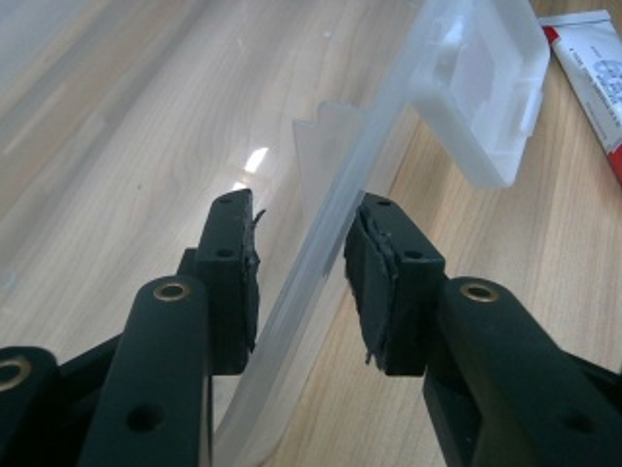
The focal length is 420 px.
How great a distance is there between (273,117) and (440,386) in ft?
0.58

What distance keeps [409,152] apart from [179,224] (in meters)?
0.12

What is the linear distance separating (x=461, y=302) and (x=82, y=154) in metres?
0.21

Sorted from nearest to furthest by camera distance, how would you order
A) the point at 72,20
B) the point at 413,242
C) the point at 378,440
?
the point at 413,242, the point at 378,440, the point at 72,20

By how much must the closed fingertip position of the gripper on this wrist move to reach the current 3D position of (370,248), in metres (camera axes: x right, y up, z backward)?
(0.013, -0.001, 0.020)

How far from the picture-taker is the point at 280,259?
0.19m

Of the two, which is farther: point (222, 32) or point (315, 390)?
point (222, 32)

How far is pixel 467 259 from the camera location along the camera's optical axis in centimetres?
18.4

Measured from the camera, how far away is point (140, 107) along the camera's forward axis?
0.767 feet

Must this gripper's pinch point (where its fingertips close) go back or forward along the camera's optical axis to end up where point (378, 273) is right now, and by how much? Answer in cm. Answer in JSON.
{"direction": "back", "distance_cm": 2.4}

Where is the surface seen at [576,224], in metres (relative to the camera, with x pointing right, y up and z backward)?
(0.113, 0.004, -0.190)

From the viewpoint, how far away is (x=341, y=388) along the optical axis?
161mm

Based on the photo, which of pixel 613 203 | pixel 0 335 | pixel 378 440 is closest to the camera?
pixel 378 440

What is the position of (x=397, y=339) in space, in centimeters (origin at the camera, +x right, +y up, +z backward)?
(1.7, -2.1, -8.5)

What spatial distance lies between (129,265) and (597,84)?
23.0cm

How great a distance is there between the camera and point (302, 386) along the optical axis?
0.16 m

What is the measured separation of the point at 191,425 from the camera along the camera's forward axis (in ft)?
0.16

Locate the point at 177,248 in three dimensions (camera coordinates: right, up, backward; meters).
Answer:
(-0.062, -0.007, -0.191)

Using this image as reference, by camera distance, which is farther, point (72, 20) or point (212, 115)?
point (72, 20)

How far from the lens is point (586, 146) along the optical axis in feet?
0.69

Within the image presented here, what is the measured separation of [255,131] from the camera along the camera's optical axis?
22.2cm

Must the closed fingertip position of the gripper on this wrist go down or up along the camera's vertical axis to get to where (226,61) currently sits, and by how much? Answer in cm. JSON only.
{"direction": "up", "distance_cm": 10.5}

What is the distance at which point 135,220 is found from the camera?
19.8 centimetres

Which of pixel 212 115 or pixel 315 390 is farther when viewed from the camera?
pixel 212 115

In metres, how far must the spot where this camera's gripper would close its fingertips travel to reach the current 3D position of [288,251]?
0.08

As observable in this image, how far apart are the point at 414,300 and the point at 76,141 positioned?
0.22 meters

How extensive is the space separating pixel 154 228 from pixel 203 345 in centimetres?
14.7
